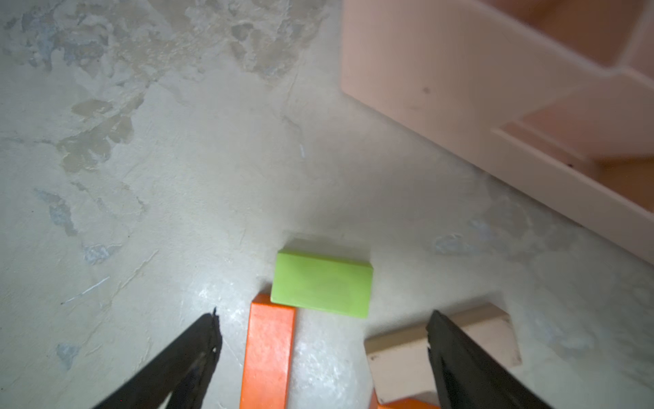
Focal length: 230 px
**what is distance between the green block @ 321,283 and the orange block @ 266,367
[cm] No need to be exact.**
Roughly 6 centimetres.

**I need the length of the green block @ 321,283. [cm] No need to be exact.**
Roughly 6 centimetres.

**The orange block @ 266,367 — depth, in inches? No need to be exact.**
Roughly 6 inches.

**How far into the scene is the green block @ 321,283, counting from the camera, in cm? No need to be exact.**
Roughly 14 centimetres.

